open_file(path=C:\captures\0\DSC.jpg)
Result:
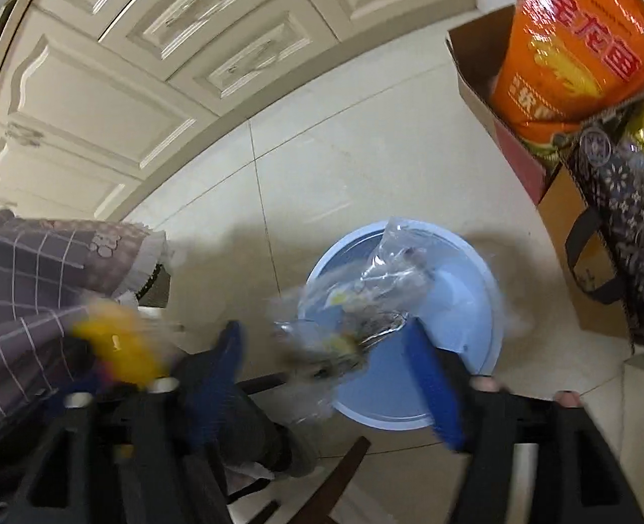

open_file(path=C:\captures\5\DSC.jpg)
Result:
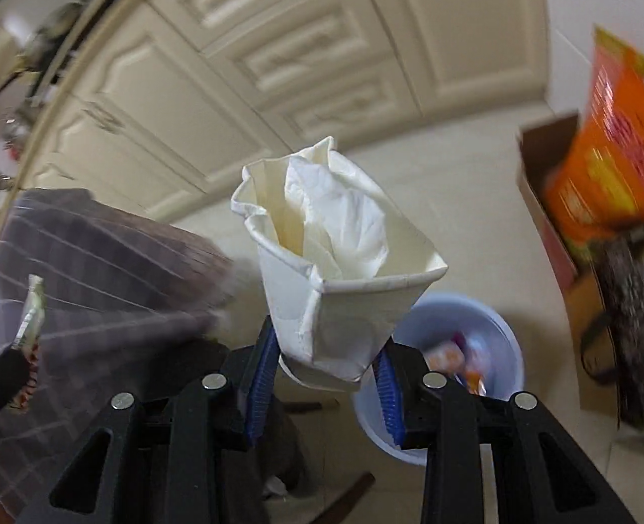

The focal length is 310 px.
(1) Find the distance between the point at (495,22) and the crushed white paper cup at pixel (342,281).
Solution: 78.4 cm.
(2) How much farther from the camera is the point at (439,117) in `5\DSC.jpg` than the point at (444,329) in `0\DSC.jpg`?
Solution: 26.8 cm.
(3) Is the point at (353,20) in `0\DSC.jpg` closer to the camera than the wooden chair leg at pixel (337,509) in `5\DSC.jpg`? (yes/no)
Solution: No.
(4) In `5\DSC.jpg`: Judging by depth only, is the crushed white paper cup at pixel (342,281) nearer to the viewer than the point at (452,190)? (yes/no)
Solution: Yes.
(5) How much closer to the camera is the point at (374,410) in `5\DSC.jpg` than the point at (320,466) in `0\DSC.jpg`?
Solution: 19.5 cm.
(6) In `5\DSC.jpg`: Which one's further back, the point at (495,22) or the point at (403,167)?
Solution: The point at (403,167).
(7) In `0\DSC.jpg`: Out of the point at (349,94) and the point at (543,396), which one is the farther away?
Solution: The point at (349,94).
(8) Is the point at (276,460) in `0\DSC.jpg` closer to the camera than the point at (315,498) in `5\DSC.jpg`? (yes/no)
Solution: Yes.
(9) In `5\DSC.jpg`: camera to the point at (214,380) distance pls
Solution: 8.0 cm.
